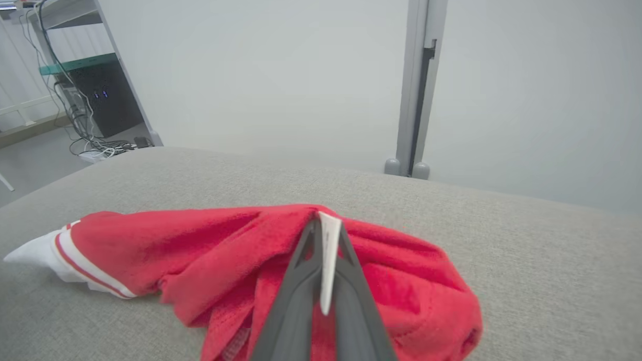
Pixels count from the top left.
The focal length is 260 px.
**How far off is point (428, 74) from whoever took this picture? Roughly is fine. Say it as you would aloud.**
Five hundred fifty-six millimetres

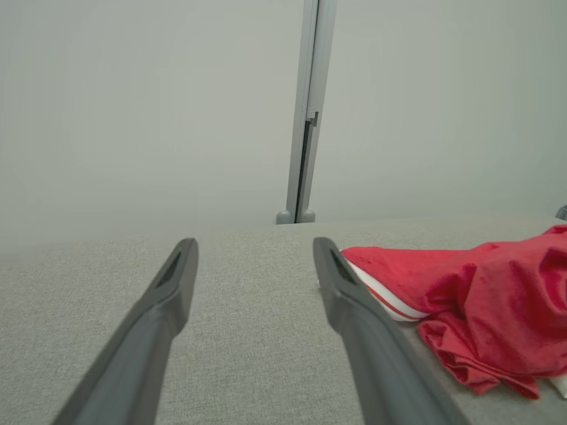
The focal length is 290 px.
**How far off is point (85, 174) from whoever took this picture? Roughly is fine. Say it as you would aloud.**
Six hundred fifty-four millimetres

